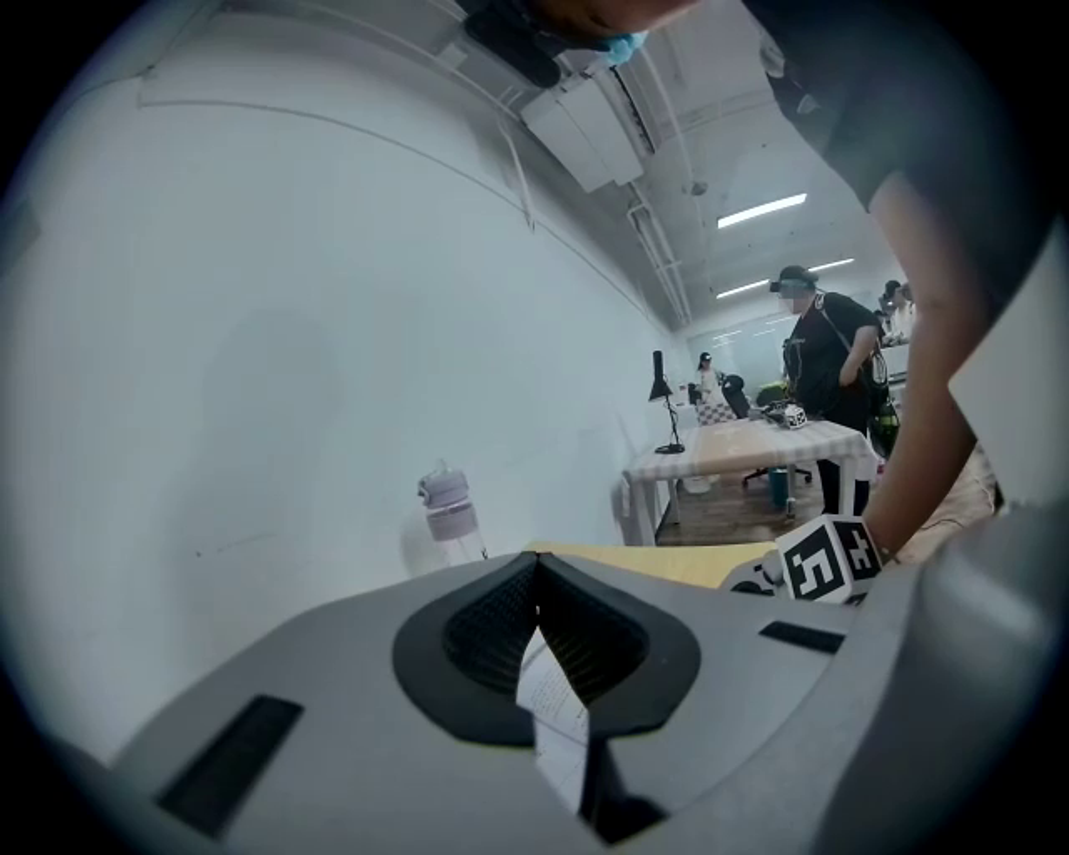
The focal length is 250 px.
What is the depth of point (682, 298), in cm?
402.1
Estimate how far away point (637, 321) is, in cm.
257.0
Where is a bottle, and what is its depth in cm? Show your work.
Position in the image: (443, 491)
Opposite edges: (428, 519), (473, 507)
Size in the image = √((473 - 428)² + (519 - 507)²) = 47 px
Physical size ≈ 7.7 cm
Depth = focal length · physical size / size in the image = 250 · 7.7 / 47 = 41.0 cm
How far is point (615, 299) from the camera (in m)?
2.031
